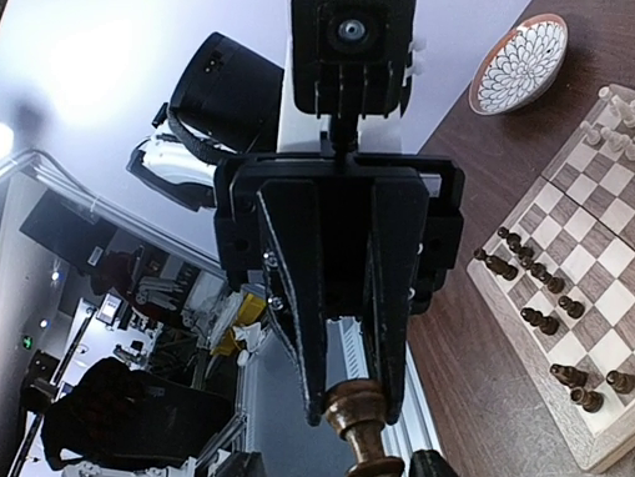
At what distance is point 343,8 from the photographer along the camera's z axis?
4.19 inches

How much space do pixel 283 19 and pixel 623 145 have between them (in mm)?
602

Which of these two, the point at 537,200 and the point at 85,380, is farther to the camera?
the point at 85,380

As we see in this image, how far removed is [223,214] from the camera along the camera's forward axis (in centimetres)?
16.9

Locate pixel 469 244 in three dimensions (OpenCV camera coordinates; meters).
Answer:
(0.202, 0.007, 0.539)

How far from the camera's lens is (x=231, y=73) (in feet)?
0.680

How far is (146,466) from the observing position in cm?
142.6

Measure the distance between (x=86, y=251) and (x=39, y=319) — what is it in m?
3.844

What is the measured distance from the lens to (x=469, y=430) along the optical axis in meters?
0.386

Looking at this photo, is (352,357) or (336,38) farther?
(352,357)

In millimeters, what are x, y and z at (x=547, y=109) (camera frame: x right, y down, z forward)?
(315, -180, 507)

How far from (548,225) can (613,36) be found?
1.009 ft

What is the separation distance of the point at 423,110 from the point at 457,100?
7.6 centimetres

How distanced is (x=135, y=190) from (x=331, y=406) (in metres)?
0.868

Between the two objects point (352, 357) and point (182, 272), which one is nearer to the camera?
point (352, 357)

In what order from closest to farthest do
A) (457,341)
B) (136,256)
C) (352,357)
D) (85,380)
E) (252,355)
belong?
(457,341) < (352,357) < (252,355) < (136,256) < (85,380)

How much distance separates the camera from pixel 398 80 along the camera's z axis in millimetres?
127

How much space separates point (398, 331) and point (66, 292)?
4533 millimetres

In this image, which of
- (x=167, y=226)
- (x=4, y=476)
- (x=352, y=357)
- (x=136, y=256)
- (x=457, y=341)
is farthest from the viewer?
(x=4, y=476)

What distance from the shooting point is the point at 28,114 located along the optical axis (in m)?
0.751

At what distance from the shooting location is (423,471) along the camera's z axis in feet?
0.265

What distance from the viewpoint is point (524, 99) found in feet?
1.682

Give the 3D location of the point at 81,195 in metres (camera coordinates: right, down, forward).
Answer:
(-0.532, -0.098, 0.853)
